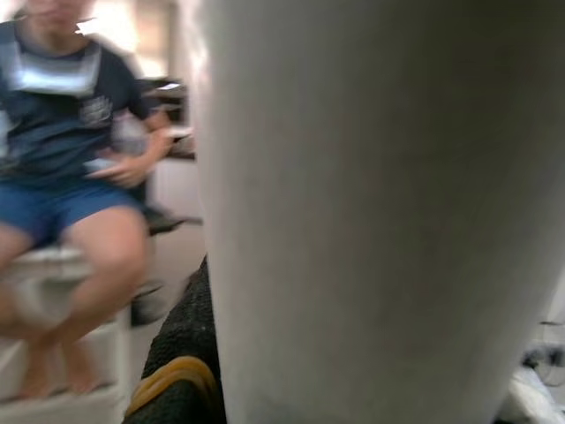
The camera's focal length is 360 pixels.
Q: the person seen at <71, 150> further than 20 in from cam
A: yes
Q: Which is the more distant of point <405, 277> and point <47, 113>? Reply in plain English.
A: The farther one is point <47, 113>.
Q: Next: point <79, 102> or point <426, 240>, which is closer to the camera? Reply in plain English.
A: Closer: point <426, 240>
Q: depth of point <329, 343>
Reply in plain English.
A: Depth: 2.0 in.
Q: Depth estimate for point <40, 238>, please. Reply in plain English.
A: I'd say 39.0 in.
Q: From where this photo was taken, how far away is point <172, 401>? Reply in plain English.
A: 2.4 in.
